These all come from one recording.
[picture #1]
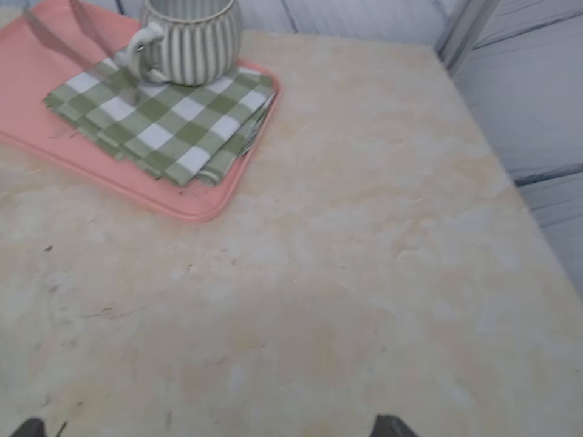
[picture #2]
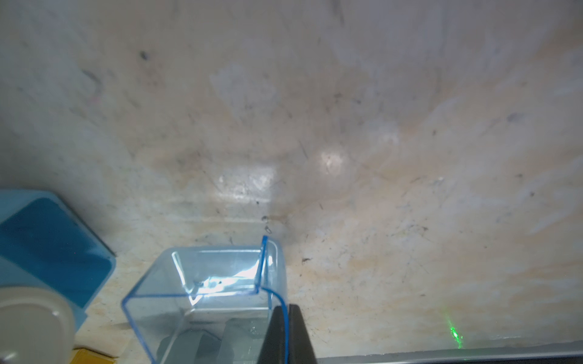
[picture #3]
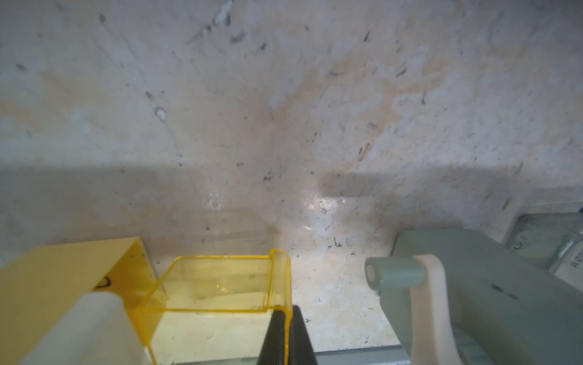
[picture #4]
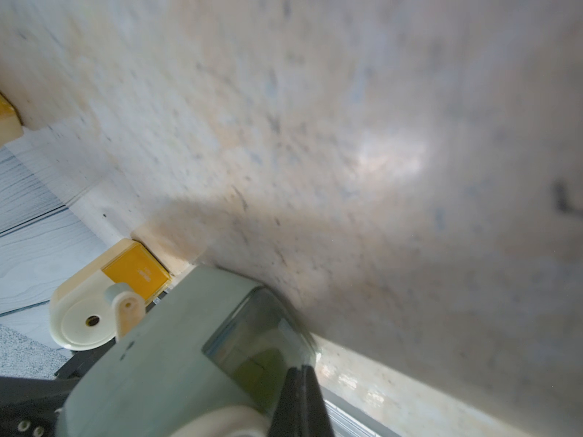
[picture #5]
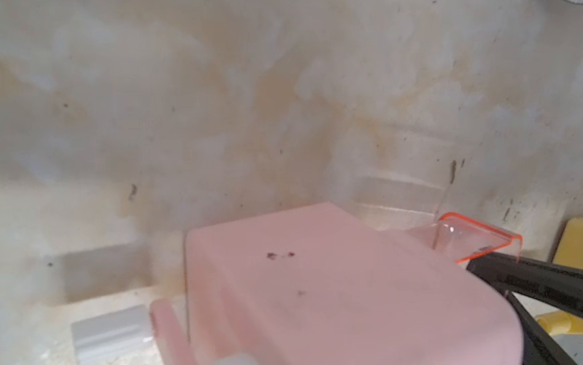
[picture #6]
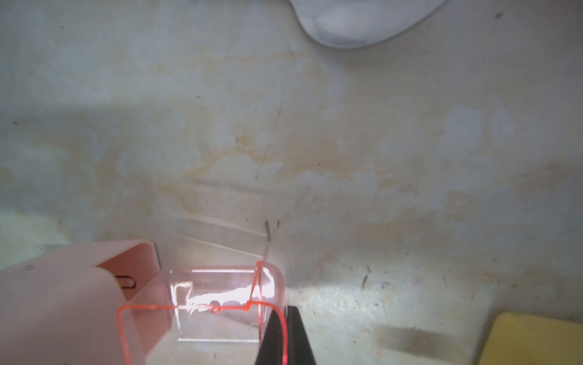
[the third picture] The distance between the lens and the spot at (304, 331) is 7.6 centimetres.
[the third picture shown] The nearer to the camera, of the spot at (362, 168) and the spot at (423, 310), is the spot at (423, 310).
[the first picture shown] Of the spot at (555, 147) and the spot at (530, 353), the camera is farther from the spot at (555, 147).
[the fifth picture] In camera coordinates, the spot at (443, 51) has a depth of 17.0 centimetres.
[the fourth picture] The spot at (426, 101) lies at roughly 3.1 centimetres from the camera.
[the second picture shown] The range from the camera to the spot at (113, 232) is 11.0 centimetres.
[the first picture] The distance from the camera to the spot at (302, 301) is 32.2 centimetres.
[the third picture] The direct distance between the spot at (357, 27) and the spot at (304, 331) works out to 10.9 centimetres.
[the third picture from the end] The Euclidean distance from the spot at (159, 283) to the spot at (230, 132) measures 22.3 centimetres.
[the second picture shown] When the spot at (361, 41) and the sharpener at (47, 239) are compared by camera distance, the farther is the sharpener at (47, 239).
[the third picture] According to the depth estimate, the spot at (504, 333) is 7.0 centimetres from the camera.
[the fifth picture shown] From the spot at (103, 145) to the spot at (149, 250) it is 3.3 centimetres.
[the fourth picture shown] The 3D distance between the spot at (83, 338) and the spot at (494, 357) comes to 25.7 centimetres.
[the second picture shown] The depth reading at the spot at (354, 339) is 18.7 centimetres.
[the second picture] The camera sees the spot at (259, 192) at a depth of 8.7 centimetres.
